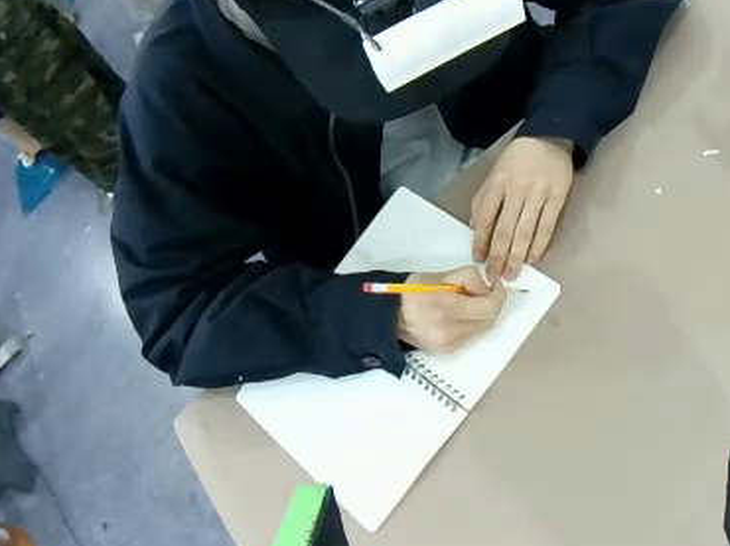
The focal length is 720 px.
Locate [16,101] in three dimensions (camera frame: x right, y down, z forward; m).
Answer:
(-0.958, -0.456, 1.756)

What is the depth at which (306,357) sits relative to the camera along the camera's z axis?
66.3 cm

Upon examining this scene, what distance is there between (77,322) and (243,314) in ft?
5.535

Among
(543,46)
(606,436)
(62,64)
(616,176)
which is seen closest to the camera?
(606,436)

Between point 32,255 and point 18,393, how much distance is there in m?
0.501

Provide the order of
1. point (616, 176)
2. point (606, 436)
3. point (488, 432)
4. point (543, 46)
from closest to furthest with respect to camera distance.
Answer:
point (606, 436) < point (488, 432) < point (616, 176) < point (543, 46)

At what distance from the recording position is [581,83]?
25.22 inches

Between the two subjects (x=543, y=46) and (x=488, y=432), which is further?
(x=543, y=46)

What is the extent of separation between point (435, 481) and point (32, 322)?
6.606 feet

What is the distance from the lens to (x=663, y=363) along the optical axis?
0.568 metres

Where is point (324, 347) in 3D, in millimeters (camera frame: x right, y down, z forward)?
(-38, 68, 654)

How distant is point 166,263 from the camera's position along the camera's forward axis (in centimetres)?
68.1

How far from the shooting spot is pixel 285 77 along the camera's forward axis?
2.157ft

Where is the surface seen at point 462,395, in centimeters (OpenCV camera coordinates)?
(8.6, 11.0, 63.1)

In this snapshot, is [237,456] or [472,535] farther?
[237,456]

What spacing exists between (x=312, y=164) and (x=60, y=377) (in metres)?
1.679

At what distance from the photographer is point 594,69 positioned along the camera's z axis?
0.641m

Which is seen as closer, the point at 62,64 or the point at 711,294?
the point at 711,294

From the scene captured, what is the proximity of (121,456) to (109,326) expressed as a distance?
40.6 cm

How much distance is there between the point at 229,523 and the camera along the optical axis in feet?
2.238

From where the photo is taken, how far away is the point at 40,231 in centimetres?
239.6

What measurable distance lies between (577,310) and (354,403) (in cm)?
22.6

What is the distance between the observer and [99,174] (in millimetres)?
2052
